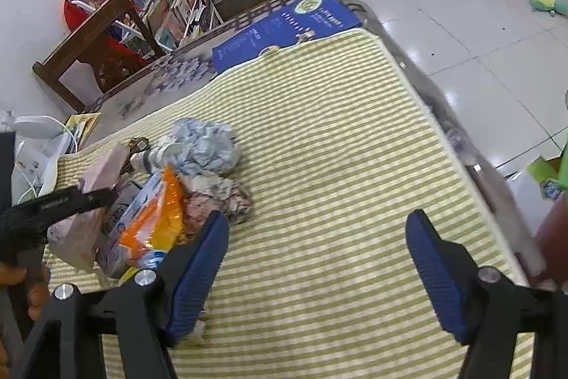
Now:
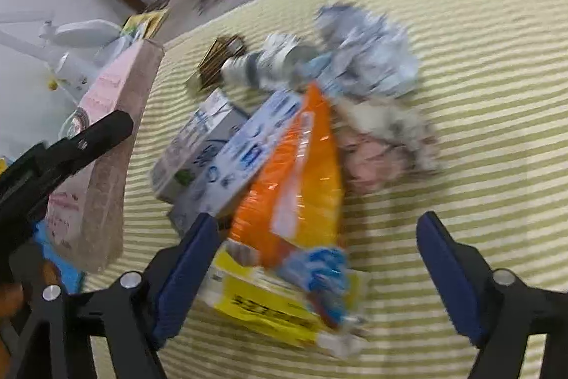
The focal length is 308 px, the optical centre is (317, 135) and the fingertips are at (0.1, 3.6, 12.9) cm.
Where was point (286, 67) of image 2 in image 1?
[164, 159]
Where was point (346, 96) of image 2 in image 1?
[190, 173]
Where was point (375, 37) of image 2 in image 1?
[201, 136]
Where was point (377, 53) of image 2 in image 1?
[201, 146]
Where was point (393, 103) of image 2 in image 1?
[216, 175]
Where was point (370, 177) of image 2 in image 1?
[197, 216]
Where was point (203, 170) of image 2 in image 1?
[115, 225]
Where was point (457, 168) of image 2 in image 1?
[261, 214]
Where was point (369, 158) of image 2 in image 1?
[197, 205]
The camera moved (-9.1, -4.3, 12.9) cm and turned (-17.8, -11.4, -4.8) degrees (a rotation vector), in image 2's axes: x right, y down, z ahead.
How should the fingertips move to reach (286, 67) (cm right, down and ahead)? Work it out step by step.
Match in image 1: (164, 159)
Lens distortion: too large to triangulate
Depth by eye ≈ 24.0 cm
Right of the camera = (x - centre x) · depth / focal length = (286 - 317) · 24.0 / 308 = -2.4 cm
Down from the camera = (y - centre y) · depth / focal length = (67 - 135) · 24.0 / 308 = -5.3 cm
Offset = (right, down, depth) - fingertips = (-2.4, -5.3, 24.0) - (0.1, 3.6, 12.9) = (-2.5, -8.9, 11.1) cm
Would the fingertips close on that exact spot? no
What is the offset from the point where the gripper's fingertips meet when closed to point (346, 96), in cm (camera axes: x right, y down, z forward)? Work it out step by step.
Match in image 1: (190, 173)
Lens distortion: too large to triangulate
Depth by eye ≈ 18.9 cm
Right of the camera = (x - centre x) · depth / focal length = (346 - 317) · 18.9 / 308 = 1.8 cm
Down from the camera = (y - centre y) · depth / focal length = (96 - 135) · 18.9 / 308 = -2.4 cm
Offset = (right, down, depth) - fingertips = (1.8, -2.4, 18.9) - (0.1, 3.6, 12.9) = (1.7, -6.0, 6.0) cm
Would the fingertips close on that exact spot? no
